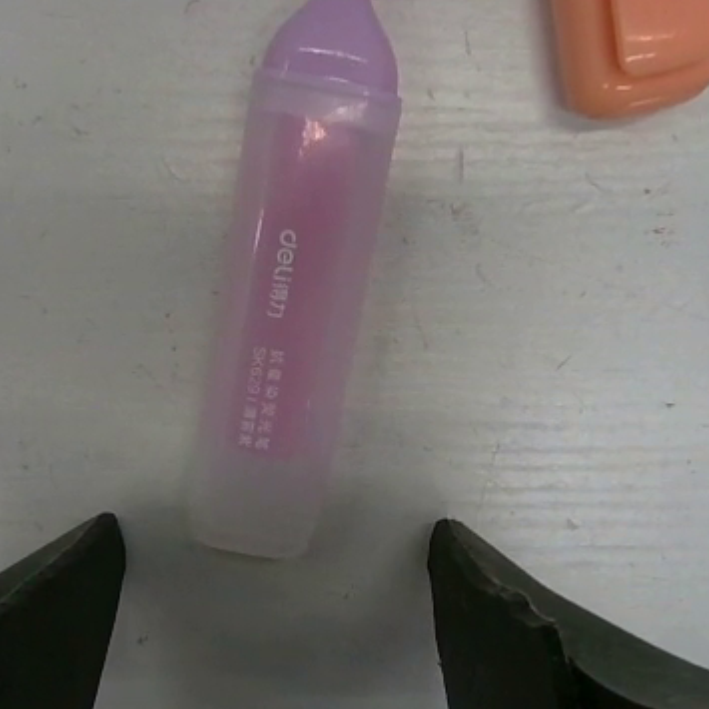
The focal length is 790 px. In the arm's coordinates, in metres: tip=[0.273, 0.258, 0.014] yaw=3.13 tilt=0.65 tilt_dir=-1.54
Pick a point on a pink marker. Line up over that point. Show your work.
Pink marker: at (322, 122)
Going straight down, the gripper lands at: (275, 540)
Offset right in the image ≈ 0.008 m
Offset up in the image ≈ 0.073 m
Image right, in the arm's axes = (cos(yaw), sin(yaw)) = (cos(3.13), sin(3.13)) = (-1.000, 0.012)
Image up, in the arm's axes = (-sin(yaw), cos(yaw)) = (-0.012, -1.000)
Move = offset right × image right + offset up × image up = 0.008 × (-1.000, 0.012) + 0.073 × (-0.012, -1.000) = (-0.009, -0.073) m
Target = tip + move = (0.273, 0.258) + (-0.009, -0.073) = (0.264, 0.185) m
Length of the move = √((-0.009)² + (-0.073)²) = 0.074 m
Already lined up (within 0.02 m)? 0.074 ≥ 0.02, so no
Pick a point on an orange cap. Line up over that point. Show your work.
Orange cap: at (638, 22)
Going straight down, the gripper lands at: (275, 540)
Offset right in the image ≈ 0.054 m
Offset up in the image ≈ 0.086 m
Image right, in the arm's axes = (cos(yaw), sin(yaw)) = (cos(3.13), sin(3.13)) = (-1.000, 0.012)
Image up, in the arm's axes = (-sin(yaw), cos(yaw)) = (-0.012, -1.000)
Move = offset right × image right + offset up × image up = 0.054 × (-1.000, 0.012) + 0.086 × (-0.012, -1.000) = (-0.055, -0.085) m
Target = tip + move = (0.273, 0.258) + (-0.055, -0.085) = (0.218, 0.173) m
Length of the move = √((-0.055)² + (-0.085)²) = 0.101 m
Already lined up (within 0.02 m)? 0.101 ≥ 0.02, so no
